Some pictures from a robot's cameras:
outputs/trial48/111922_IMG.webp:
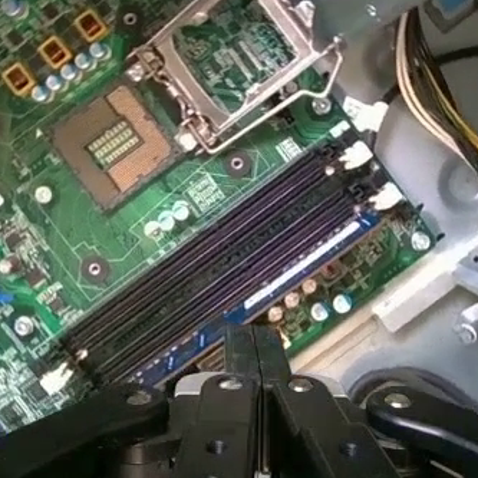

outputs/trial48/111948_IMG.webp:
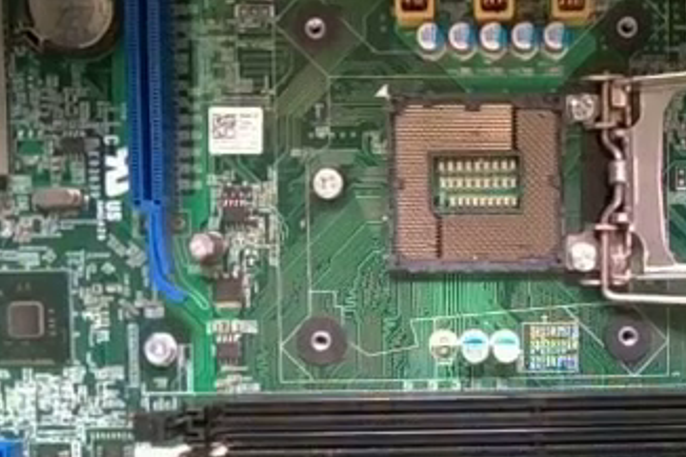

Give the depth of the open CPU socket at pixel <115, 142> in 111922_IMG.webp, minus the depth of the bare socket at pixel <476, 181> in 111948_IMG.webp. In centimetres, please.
3.7 centimetres
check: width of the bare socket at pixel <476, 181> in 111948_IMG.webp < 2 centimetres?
No
